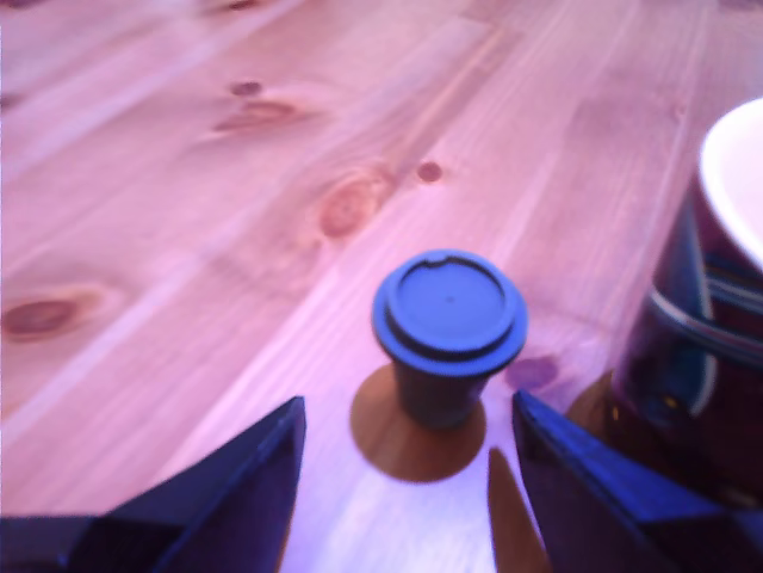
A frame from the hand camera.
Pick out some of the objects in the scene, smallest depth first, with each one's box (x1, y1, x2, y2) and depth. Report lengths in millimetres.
- dark striped mug: [607, 99, 763, 506]; 107 mm
- small cup with blue lid: [372, 249, 528, 429]; 121 mm

